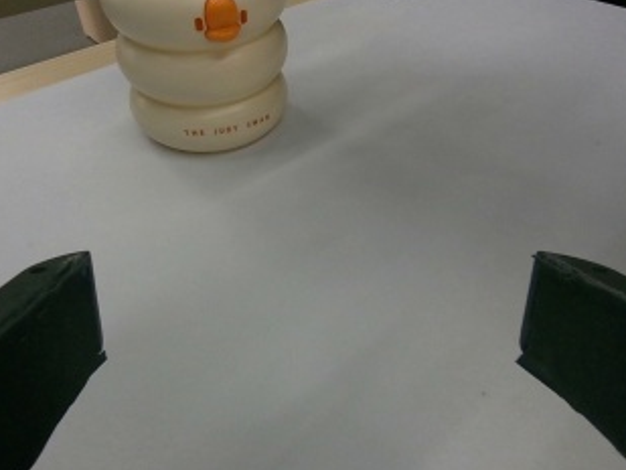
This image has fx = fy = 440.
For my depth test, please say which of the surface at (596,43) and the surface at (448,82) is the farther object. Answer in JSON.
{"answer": "surface at (596,43)"}
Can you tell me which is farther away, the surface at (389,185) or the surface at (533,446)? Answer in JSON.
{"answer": "surface at (389,185)"}
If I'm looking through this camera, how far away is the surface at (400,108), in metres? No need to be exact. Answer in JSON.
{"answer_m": 0.33}
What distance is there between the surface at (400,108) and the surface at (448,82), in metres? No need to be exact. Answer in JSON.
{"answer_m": 0.06}
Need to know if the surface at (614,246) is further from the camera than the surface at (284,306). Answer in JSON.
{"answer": true}
